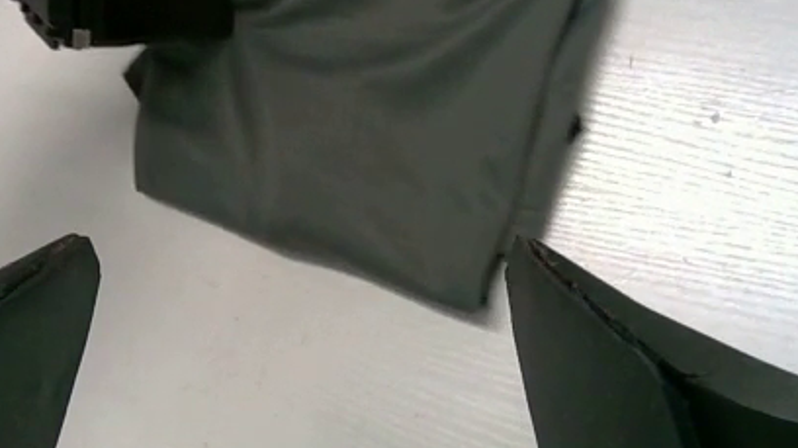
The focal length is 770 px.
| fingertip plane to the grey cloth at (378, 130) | 164 millimetres |
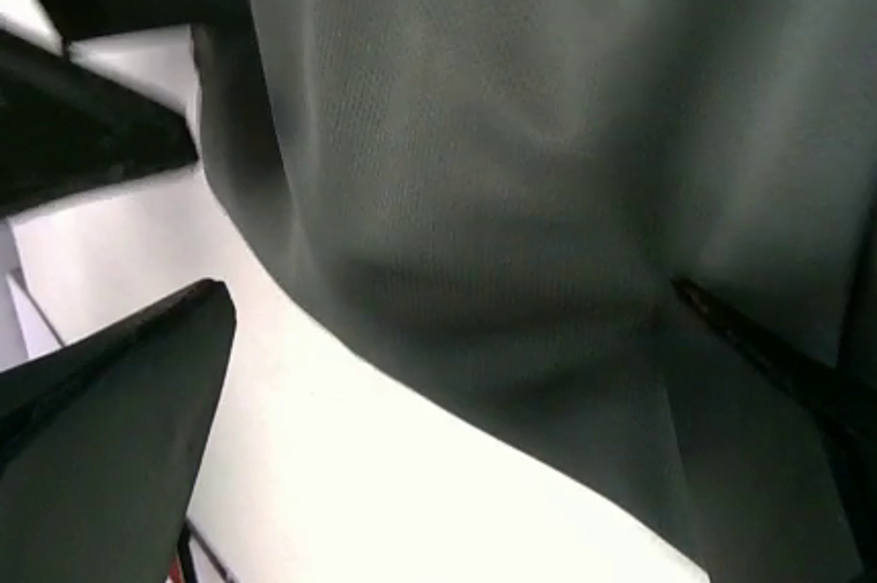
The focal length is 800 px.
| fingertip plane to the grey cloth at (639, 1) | 27 millimetres |
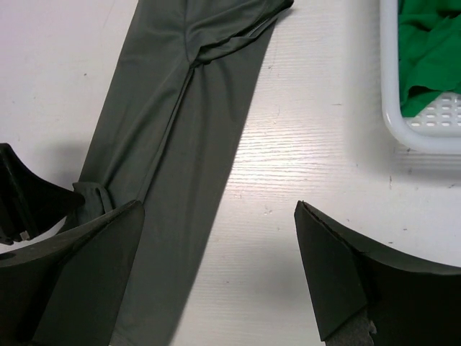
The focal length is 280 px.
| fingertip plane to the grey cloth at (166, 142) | 191 millimetres |
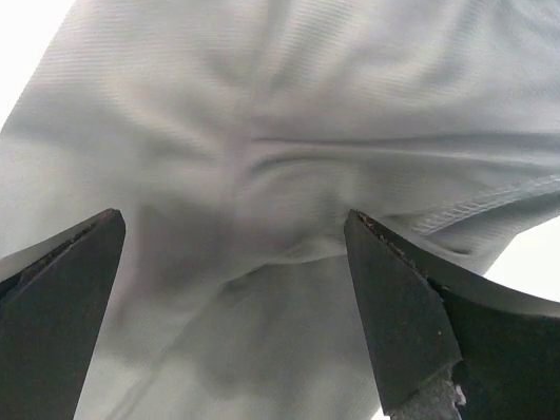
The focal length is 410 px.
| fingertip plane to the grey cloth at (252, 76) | 48 millimetres |
